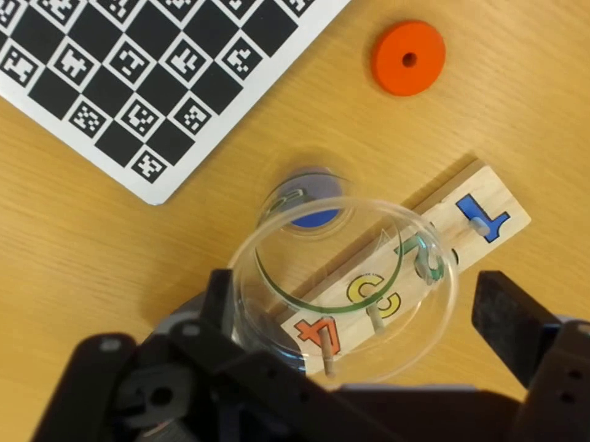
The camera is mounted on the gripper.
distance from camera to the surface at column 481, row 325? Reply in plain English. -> Approximately 158 millimetres.
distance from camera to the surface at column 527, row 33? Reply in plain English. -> Approximately 244 millimetres.
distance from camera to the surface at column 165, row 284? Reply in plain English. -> Approximately 299 millimetres.
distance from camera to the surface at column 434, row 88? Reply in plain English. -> Approximately 253 millimetres.
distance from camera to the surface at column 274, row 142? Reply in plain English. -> Approximately 259 millimetres.
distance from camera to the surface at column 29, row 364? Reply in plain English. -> Approximately 322 millimetres.
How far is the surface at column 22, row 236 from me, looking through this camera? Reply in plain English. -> 273 millimetres from the camera.
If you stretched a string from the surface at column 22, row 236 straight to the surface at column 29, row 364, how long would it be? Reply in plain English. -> Around 111 millimetres, point to point.
